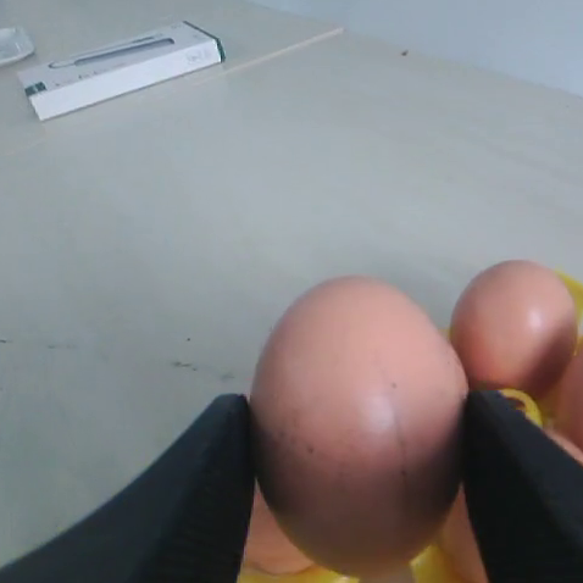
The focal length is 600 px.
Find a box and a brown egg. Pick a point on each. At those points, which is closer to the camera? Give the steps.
Box: pixel (70, 84), depth ≈ 59.3 cm
Brown egg: pixel (359, 393), depth ≈ 10.3 cm
Depths: 10.3 < 59.3
Closer to the camera: brown egg
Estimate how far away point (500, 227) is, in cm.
34.6
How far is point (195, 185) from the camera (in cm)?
44.0
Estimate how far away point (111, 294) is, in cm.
35.0
